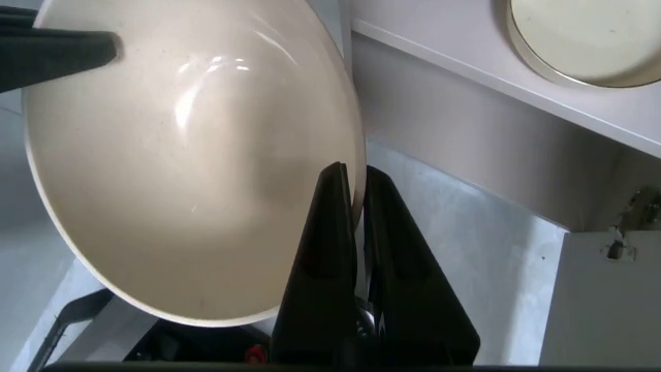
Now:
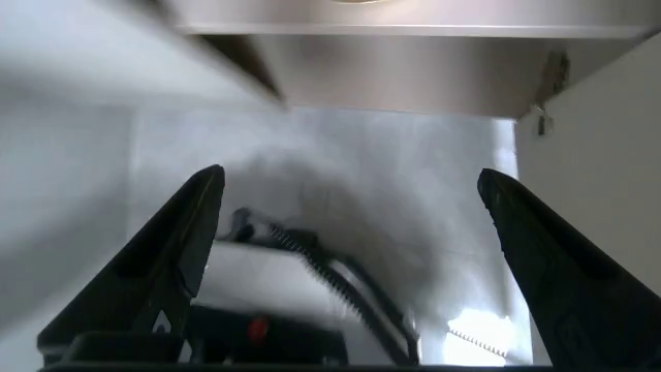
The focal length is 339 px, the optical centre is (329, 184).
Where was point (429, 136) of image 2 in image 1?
[467, 212]
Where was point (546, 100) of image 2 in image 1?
[632, 230]
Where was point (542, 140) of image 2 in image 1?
[611, 262]
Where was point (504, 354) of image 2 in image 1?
out of view
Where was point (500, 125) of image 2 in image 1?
[540, 225]
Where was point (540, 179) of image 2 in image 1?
[593, 299]
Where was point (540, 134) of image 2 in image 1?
[611, 257]
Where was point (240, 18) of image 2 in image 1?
[411, 40]
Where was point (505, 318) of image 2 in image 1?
out of view
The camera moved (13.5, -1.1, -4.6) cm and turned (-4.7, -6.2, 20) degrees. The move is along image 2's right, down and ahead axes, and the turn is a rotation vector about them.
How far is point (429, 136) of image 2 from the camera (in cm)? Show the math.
Same point in image 1: (467, 212)
Lens distortion: small
Corrected for the turn = (467, 212) rotated by (4.7, 6.2, -20) degrees = (508, 127)
Parallax in x = 508 - 429 = 79 px
Pixels from centre = 508 - 329 = 179 px
Depth = (focal length * move right - pixels from centre * move ahead) / parallax = (339 * 13.5 - 179 * (-4.6)) / 79 = (4576.5 - (-823.4)) / 79 = 5399.9 / 79 = 68.4 cm
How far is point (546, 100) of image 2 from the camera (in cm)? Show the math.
Same point in image 1: (632, 230)
Lens distortion: small
Corrected for the turn = (632, 230) rotated by (4.7, 6.2, -20) degrees = (699, 80)
Parallax in x = 699 - 546 = 153 px
Pixels from centre = 699 - 329 = 370 px
Depth = (focal length * move right - pixels from centre * move ahead) / parallax = (339 * 13.5 - 370 * (-4.6)) / 153 = (4576.5 - (-1702)) / 153 = 6278.5 / 153 = 41.0 cm
